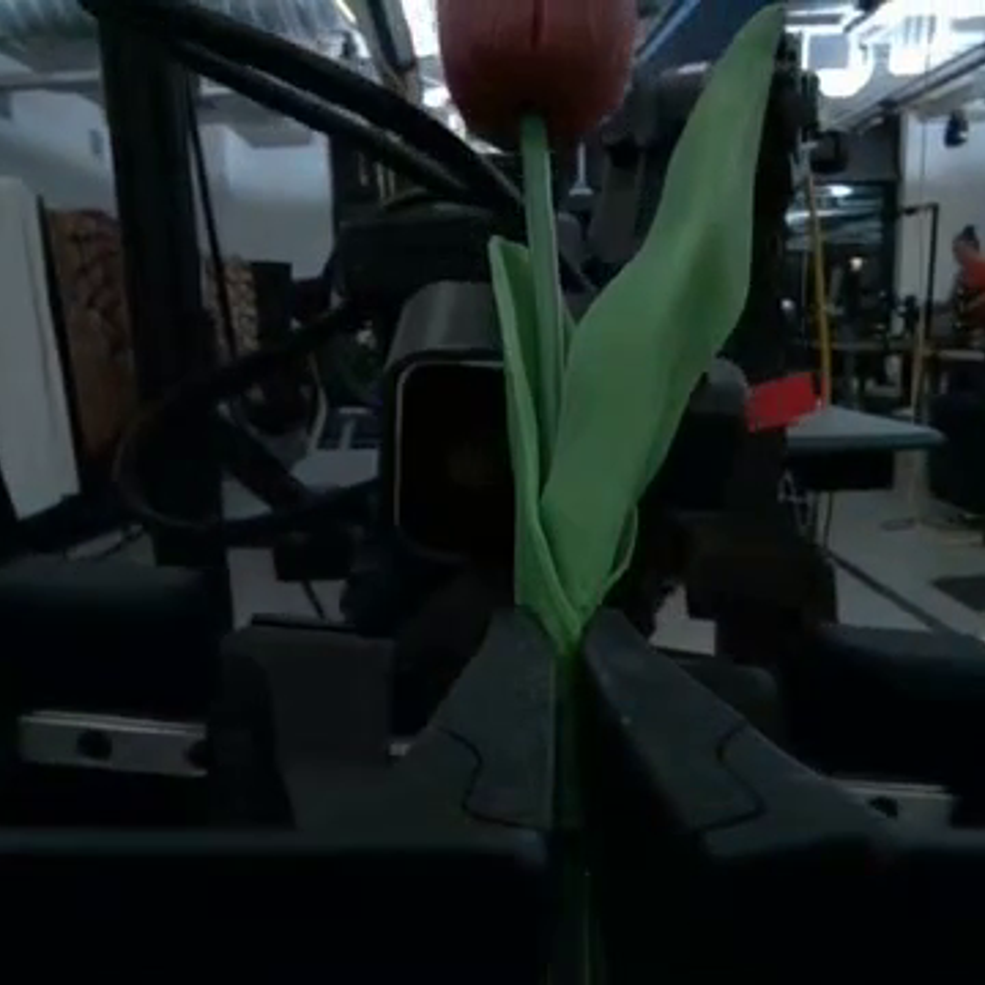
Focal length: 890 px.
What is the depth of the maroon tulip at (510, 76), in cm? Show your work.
Actual size: about 2.9 cm
Endpoints: (444, 76), (627, 76)
Size in pixels = 627 - 444 = 183 px
Distance = focal length * actual size / size in pixels = 890 * 2.9 / 183 = 14.1 cm
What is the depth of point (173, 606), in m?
0.146
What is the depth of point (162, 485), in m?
0.513
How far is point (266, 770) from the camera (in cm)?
13.4
